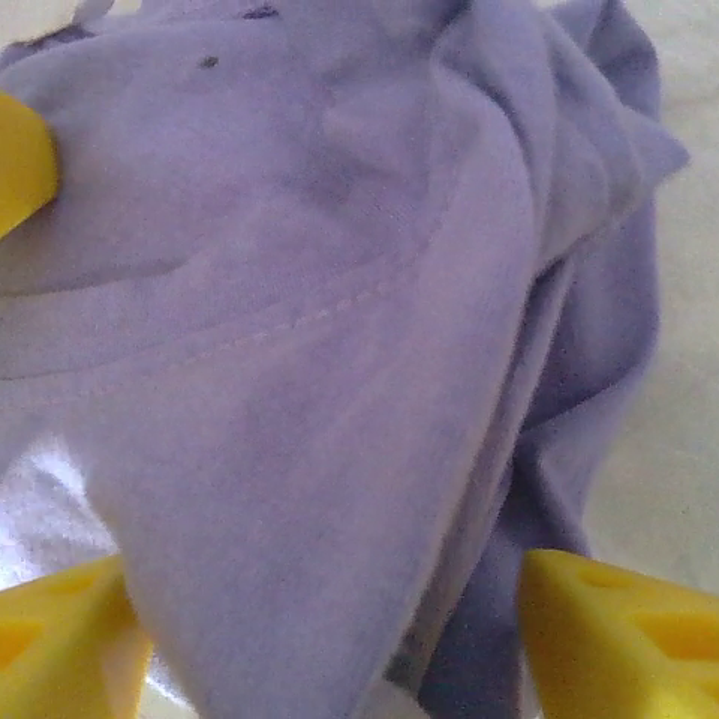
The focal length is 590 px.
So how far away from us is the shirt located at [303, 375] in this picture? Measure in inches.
Approx. 3.1 inches
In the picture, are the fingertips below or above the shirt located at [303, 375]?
Below
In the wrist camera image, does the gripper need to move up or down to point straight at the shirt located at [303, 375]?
Up
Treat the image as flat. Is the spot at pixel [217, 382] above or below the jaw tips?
Above
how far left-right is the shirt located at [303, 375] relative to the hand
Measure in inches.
Left 0.2 inches
